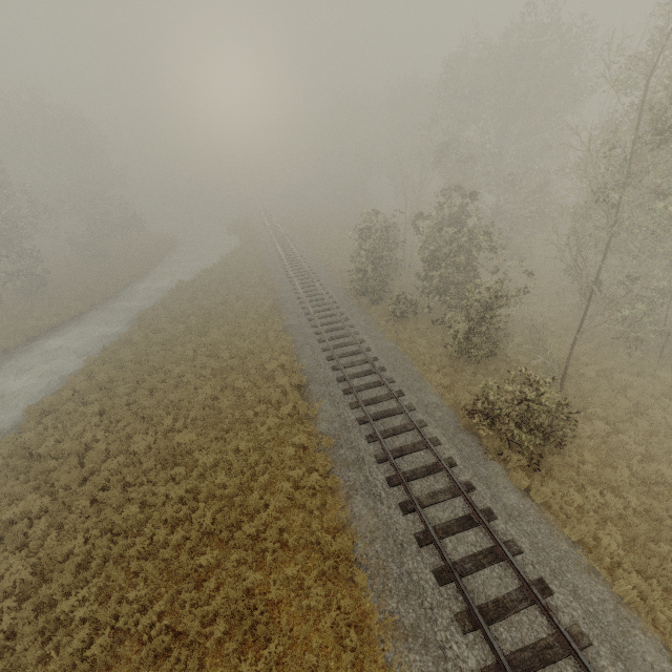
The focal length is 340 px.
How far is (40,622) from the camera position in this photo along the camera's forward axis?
29.0ft

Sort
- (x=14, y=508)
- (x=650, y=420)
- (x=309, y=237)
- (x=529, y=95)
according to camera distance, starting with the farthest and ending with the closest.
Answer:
(x=309, y=237)
(x=529, y=95)
(x=650, y=420)
(x=14, y=508)

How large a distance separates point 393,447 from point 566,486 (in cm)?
560

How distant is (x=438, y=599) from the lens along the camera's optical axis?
8.23 metres

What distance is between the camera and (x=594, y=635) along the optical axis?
7.40 meters

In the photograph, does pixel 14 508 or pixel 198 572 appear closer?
pixel 198 572

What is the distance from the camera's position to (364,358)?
17484mm

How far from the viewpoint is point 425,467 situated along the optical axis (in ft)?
37.5

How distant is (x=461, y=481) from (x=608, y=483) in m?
4.53

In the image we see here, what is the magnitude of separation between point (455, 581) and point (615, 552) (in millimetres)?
4499

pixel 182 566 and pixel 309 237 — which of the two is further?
pixel 309 237

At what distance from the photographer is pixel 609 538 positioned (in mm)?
9062

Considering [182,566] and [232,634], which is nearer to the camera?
[232,634]

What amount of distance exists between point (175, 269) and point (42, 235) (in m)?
18.4

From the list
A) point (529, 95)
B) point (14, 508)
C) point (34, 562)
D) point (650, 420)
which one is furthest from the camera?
point (529, 95)

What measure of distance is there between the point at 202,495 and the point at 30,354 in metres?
20.1

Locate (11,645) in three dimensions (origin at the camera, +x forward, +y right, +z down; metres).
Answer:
(8.73, -8.44, 8.03)

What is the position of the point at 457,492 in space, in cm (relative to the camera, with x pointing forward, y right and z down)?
(1052, 380, 492)

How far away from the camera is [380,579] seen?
8.86 metres

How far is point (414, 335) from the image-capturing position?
1931 cm

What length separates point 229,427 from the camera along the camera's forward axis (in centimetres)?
1470
